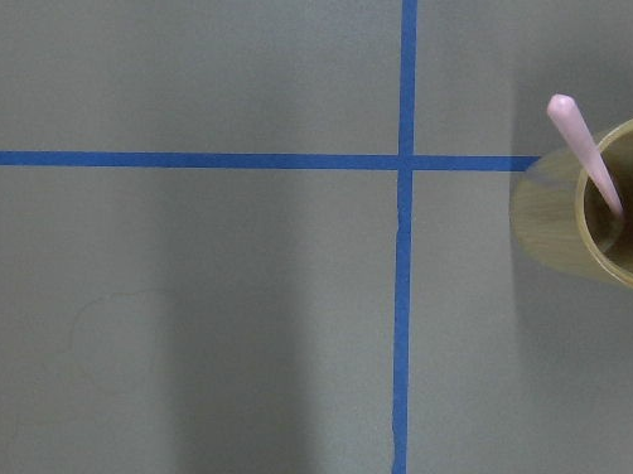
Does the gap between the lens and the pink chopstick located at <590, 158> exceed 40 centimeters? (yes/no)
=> No.
